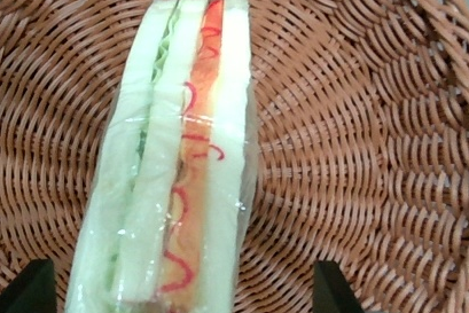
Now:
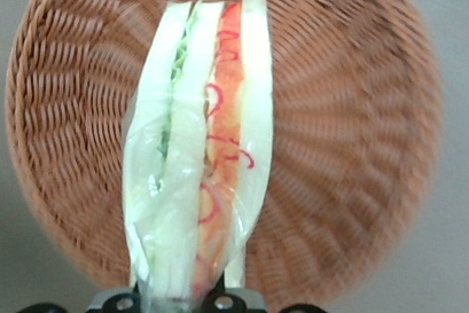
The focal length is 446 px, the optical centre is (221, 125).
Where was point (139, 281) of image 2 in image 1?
on the gripper
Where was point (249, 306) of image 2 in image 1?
on the gripper
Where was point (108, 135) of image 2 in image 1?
[19, 185]
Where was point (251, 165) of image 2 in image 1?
moved
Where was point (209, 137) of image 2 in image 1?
moved
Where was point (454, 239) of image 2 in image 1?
out of view
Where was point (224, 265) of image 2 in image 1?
moved
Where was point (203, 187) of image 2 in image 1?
moved
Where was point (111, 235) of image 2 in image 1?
out of view
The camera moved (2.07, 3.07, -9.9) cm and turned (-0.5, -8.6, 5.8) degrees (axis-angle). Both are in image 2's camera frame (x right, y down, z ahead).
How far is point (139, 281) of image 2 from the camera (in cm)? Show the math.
Match in image 1: it moves with the camera, so can't triangulate
Depth by eye ~ 12.8 cm
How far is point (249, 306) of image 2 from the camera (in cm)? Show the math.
Match in image 1: it moves with the camera, so can't triangulate
Depth by eye ~ 12.2 cm
